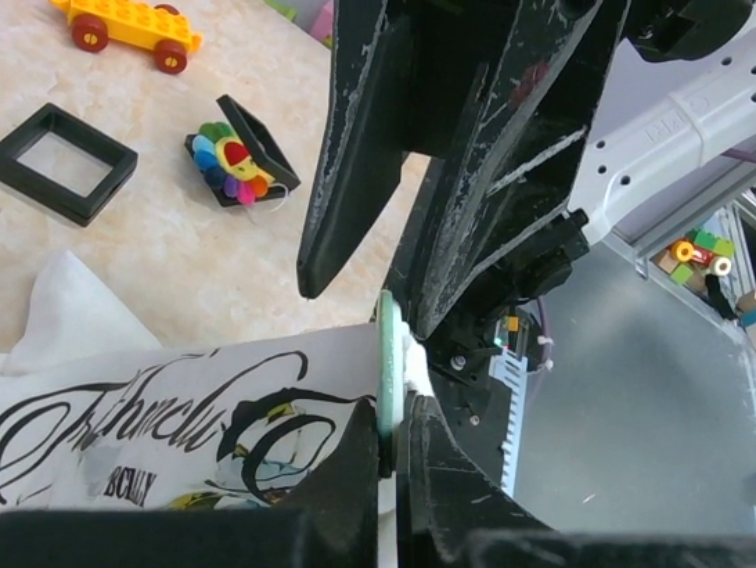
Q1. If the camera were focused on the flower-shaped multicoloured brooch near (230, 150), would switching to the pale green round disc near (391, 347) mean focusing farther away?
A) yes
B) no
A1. B) no

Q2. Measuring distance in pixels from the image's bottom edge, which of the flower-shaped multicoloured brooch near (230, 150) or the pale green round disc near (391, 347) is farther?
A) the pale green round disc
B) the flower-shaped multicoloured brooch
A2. B) the flower-shaped multicoloured brooch

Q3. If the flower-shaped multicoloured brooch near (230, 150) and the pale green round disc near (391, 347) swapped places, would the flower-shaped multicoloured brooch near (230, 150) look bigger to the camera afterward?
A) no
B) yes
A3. B) yes

